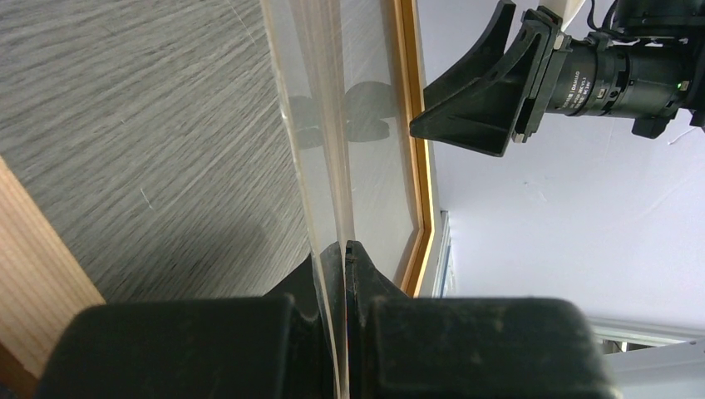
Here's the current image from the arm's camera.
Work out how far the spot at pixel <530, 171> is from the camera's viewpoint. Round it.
Relative to the camera, the spot at pixel <530, 171> sits at a depth of 22 in.
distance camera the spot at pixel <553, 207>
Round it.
The image puts the spot at pixel <553, 207> at a depth of 23 in.
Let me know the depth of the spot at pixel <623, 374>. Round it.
Relative to the camera, the spot at pixel <623, 374> sits at a depth of 14 in.
